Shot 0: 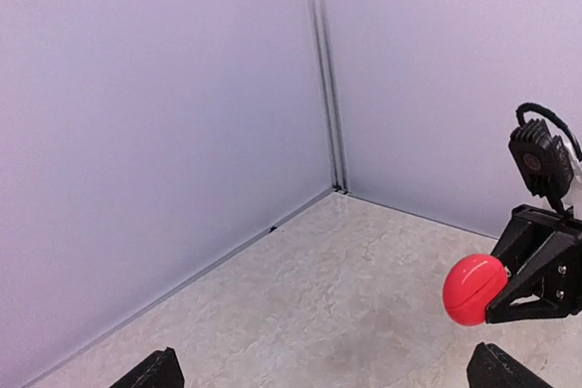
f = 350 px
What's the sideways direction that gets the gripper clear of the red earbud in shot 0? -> left
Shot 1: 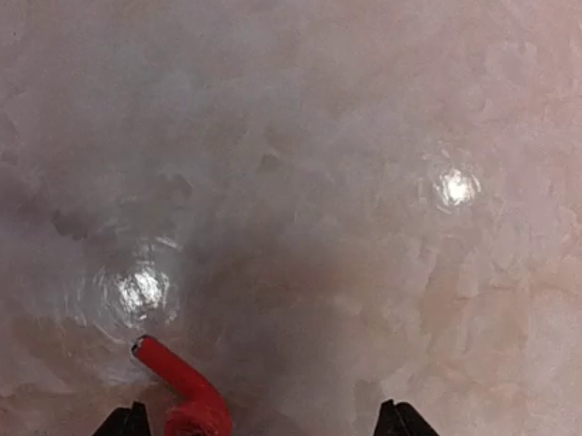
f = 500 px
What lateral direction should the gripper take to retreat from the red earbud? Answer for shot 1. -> right
